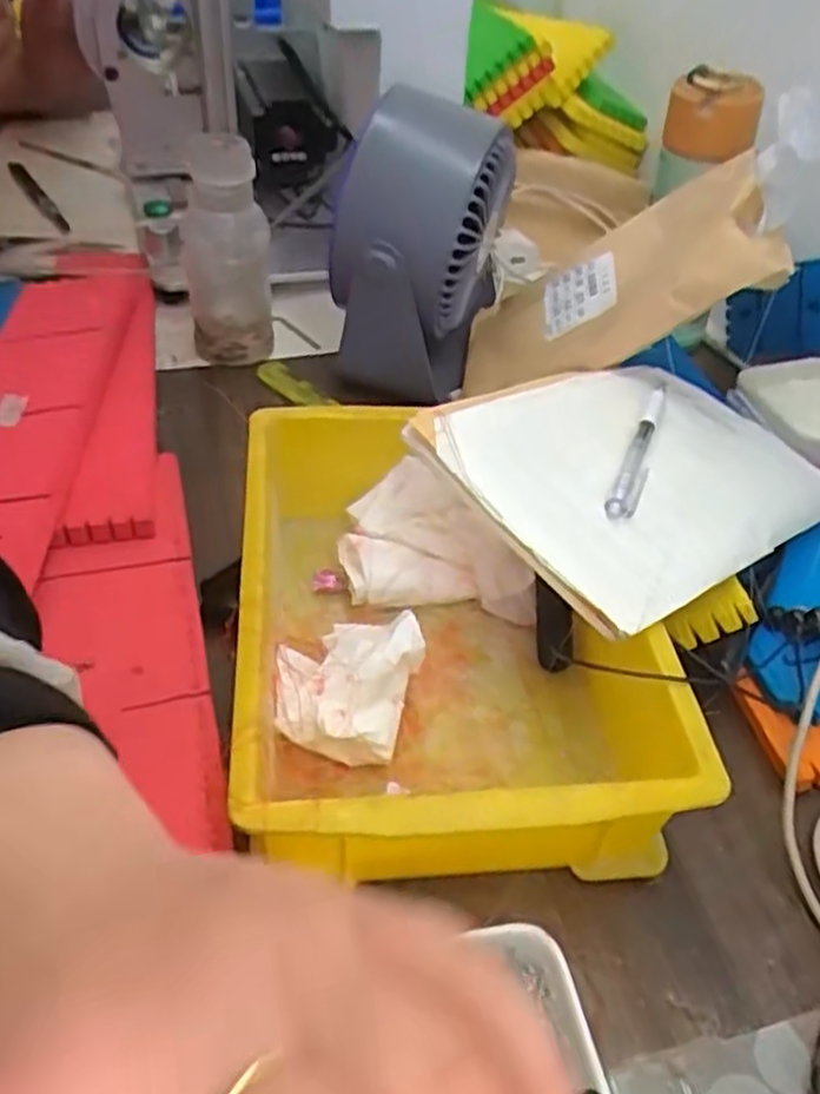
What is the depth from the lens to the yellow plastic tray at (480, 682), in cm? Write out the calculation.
Edges: (229, 779), (731, 782)
Actual size across the view: about 23.9 cm
Size in the image = sqrt((731 - 229)^2 + (782 - 779)^2) = 502 px
Focal length: about 840 px
Distance = focal length * actual size / size in the image = 840 * 23.9 / 502 = 40.0 cm
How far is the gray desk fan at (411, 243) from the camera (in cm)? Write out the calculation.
Edges: (440, 96), (389, 395)
Actual size across the view: about 20.4 cm
Size in the image = sqrt((440 - 389)^2 + (395 - 96)^2) = 303 px
Distance = focal length * actual size / size in the image = 840 * 20.4 / 303 = 56.6 cm
